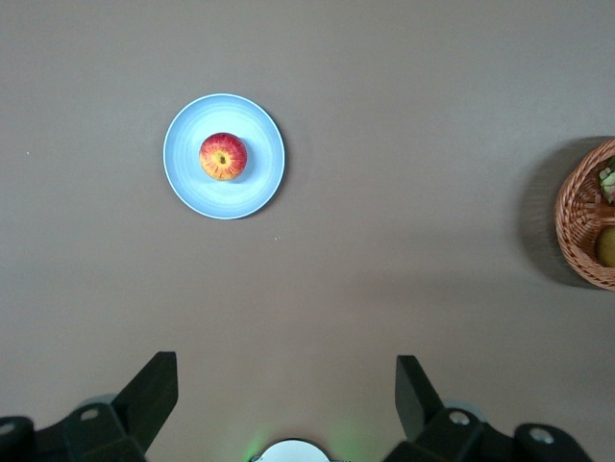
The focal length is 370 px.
Query: Turning the photo upside down by flipping it top to bottom, on which side would the wicker basket located at (583, 212) appear, left or right?
Result: right
Query: For the sentence 'the blue plate located at (237, 197) is ___ than the apple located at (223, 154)', which word would give a correct statement, bigger or smaller?
Result: bigger
Query: If the photo were flipped vertically, which side would the wicker basket located at (583, 212) be on, left or right?
Result: right
